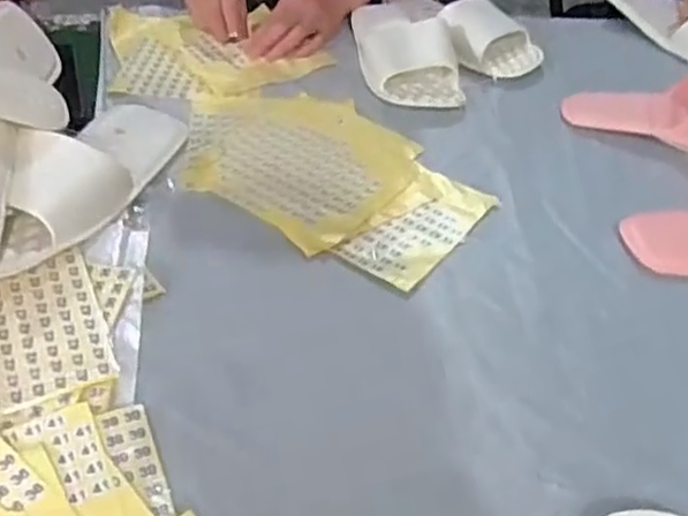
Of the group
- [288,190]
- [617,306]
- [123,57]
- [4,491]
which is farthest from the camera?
[123,57]

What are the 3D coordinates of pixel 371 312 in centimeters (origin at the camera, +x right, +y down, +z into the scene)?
(2.2, 4.3, 60.3)

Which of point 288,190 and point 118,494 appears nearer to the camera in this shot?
point 118,494

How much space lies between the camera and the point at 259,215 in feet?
2.19

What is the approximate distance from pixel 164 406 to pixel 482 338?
0.24m

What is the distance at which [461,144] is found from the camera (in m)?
0.78

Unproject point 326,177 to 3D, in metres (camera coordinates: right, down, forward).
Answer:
(-0.016, -0.076, 0.719)

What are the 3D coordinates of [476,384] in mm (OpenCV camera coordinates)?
(95, 91, 546)

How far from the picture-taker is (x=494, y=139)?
0.79 m

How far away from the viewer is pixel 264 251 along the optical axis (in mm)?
643

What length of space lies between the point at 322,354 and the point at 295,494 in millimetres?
114

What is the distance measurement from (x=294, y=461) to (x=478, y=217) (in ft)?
0.94

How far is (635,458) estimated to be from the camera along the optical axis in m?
0.52

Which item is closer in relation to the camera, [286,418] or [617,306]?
[286,418]

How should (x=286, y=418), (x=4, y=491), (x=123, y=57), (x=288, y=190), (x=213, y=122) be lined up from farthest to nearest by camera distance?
(x=123, y=57) > (x=213, y=122) > (x=288, y=190) > (x=286, y=418) > (x=4, y=491)

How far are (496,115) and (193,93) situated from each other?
1.076 ft

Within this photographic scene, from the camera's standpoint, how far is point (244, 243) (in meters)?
0.65

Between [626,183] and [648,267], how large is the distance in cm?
12.3

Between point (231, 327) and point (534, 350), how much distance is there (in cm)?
23.3

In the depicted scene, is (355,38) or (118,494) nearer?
(118,494)

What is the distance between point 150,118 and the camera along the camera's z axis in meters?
0.75

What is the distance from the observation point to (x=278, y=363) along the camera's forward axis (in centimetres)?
57.7

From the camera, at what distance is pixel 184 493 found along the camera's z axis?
49.3 centimetres
